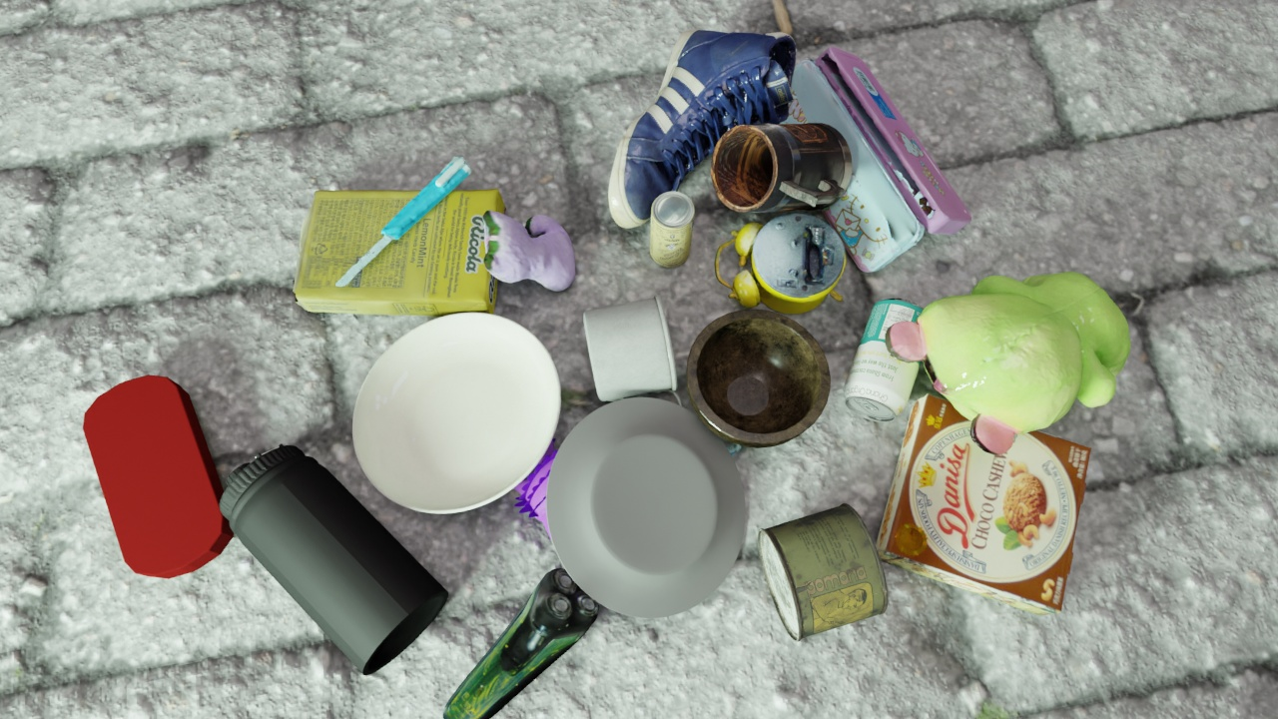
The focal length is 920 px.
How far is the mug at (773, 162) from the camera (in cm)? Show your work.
Edge pixels: (710, 170), (852, 167)
Real span ≈ 12.6 cm
Span in pixels = √((852 - 710)² + (170 - 167)²) = 142 px
Depth = focal length × real span / span in pixels = 920 × 12.6 / 142 = 81.6 cm
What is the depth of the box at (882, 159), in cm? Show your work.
Edge pixels: (805, 59), (913, 247)
Real span ≈ 20.9 cm
Span in pixels = √((913 - 805)² + (247 - 59)²) = 217 px
Depth = focal length × real span / span in pixels = 920 × 20.9 / 217 = 88.6 cm
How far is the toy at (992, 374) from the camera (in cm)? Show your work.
Edge pixels: (936, 392), (1117, 307)
Real span ≈ 16.6 cm
Span in pixels = √((1117 - 936)² + (392 - 307)²) = 200 px
Depth = focal length × real span / span in pixels = 920 × 16.6 / 200 = 76.4 cm
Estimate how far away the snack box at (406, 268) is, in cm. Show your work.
Edge pixels: (294, 280), (495, 280)
Real span ≈ 18.4 cm
Span in pixels = 495 - 294 = 201 px
Depth = focal length × real span / span in pixels = 920 × 18.4 / 201 = 84.2 cm
